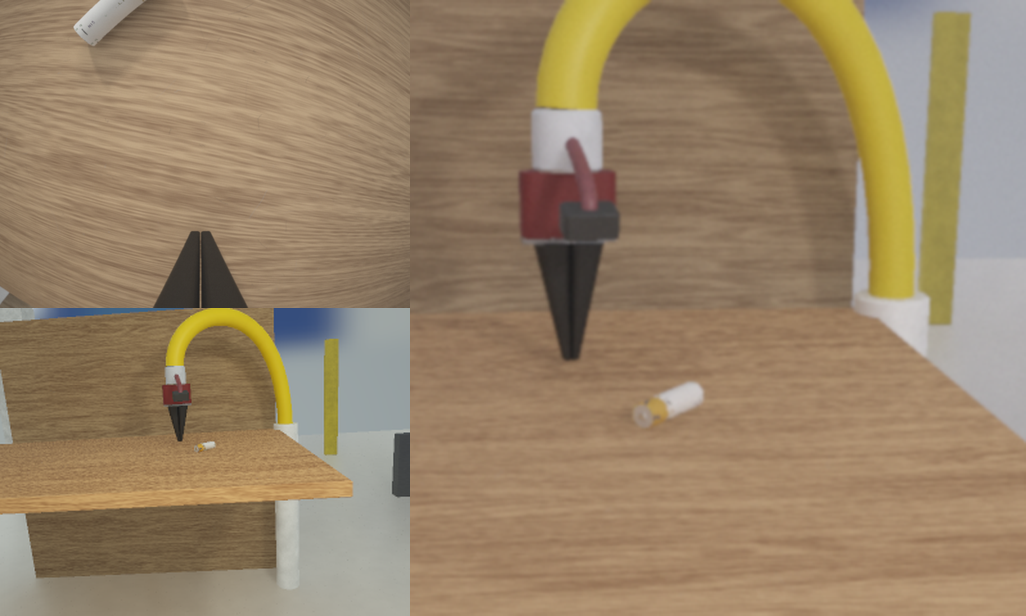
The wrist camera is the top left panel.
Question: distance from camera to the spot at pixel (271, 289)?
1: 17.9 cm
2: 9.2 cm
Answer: 1

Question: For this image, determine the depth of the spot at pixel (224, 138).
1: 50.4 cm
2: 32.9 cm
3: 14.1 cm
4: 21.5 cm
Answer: 3

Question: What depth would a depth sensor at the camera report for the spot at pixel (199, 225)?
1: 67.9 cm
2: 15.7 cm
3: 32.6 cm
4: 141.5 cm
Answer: 2

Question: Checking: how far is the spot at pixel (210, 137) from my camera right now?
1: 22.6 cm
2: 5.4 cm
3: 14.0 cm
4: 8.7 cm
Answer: 3

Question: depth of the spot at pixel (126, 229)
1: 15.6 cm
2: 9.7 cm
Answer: 1

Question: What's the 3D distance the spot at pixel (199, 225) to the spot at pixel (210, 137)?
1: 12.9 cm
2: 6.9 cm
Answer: 2

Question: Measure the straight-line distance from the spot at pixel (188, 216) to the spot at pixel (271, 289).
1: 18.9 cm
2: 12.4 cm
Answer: 2

